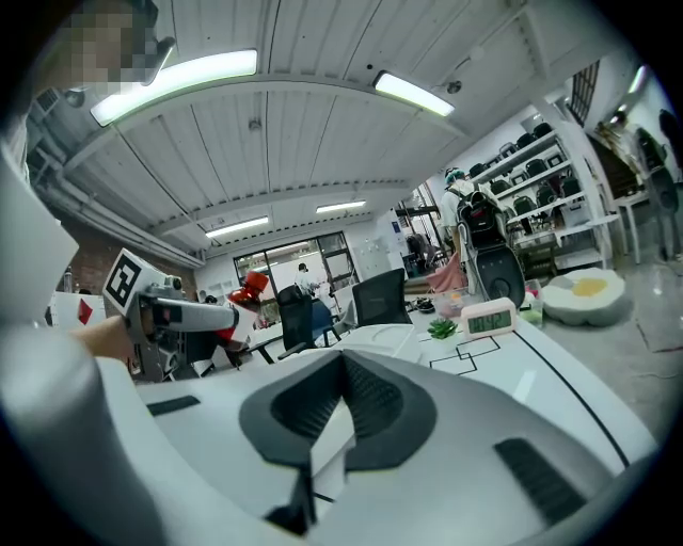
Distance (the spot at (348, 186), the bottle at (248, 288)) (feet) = 11.1
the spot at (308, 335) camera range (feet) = 4.3
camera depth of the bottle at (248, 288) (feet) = 0.6
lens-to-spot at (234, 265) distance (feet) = 12.0
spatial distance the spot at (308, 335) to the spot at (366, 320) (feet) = 1.7
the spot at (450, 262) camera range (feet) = 7.1
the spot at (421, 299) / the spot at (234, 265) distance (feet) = 14.1
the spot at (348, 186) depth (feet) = 10.1
